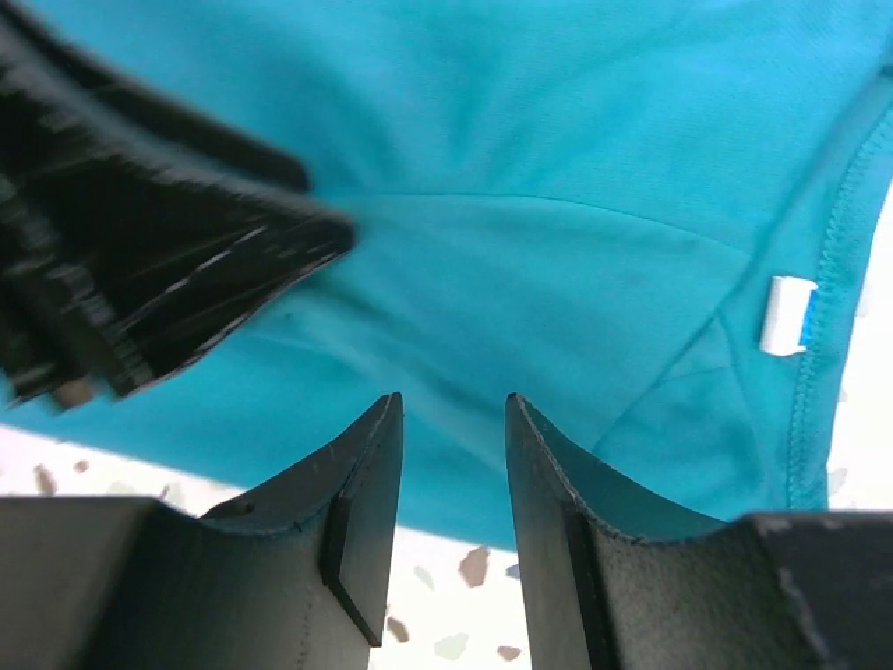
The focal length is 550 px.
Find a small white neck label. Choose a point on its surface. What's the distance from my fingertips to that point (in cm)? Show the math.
Where the fingertips would meet: at (452, 409), depth ~ 14.9 cm
Small white neck label: at (786, 327), depth ~ 18.5 cm
Ahead = object depth - fingertip depth = 18.5 - 14.9 = 3.6 cm
Right of the fingertips ~ 11.3 cm
Down from the fingertips ~ -2.3 cm
Distance = sqrt(ahead**2 + right**2 + down**2) = sqrt(3.6**2 + 11.3**2 + (-2.3)**2) = 12.1 cm
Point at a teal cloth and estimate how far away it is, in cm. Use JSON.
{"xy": [581, 182], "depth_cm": 19.5}
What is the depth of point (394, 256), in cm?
21.4
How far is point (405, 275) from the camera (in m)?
0.21
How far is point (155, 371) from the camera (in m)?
0.15
